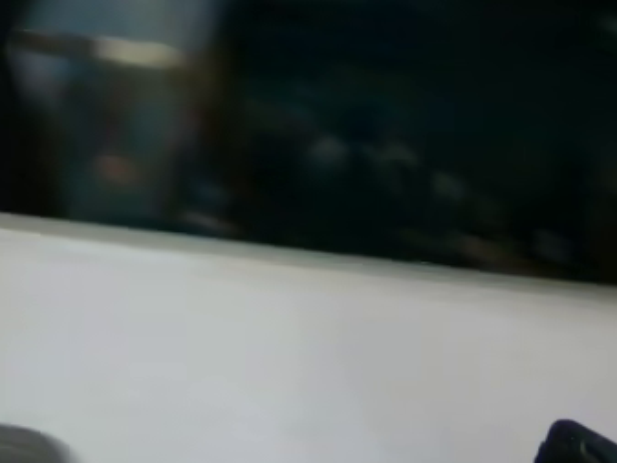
What's the distance to the surface at <85, 163> from the camera position? A rough figure will do.
approximately 0.73 meters
Estimate the real-world distance between the surface at <85, 163> and the surface at <497, 264>. A rough figure will do.
approximately 0.55 meters
How far is the surface at <339, 220> from where the picture was taken? A rough figure will do.
approximately 0.77 meters
Tell me the distance from the viewpoint to the surface at <572, 293>. A rough figure will do.
approximately 0.78 meters
What's the camera depth reading for the surface at <497, 264>? A rough figure will do.
approximately 0.80 meters
